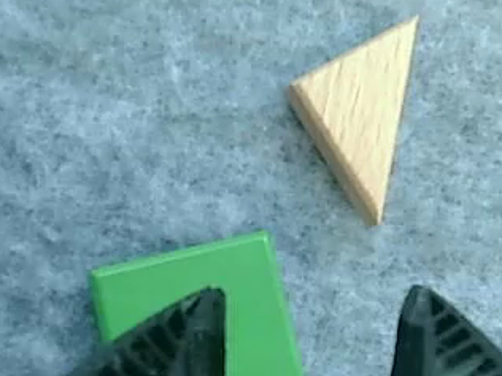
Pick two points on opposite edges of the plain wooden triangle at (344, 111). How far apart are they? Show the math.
True size ≈ 2.3 cm
Edges: (291, 102), (399, 121)
Size in the image = √((399 - 291)² + (121 - 102)²) = 110 px
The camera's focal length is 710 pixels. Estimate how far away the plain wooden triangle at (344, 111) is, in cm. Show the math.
Distance = focal length × true size / size in the image = 710 × 2.3 / 110 = 14.8 cm
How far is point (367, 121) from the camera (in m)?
0.149
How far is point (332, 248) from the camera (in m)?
0.153
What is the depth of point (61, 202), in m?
0.142
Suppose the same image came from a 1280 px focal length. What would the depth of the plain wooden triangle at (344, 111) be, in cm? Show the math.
Distance = focal length × true size / size in the image = 1280 × 2.3 / 110 = 26.8 cm
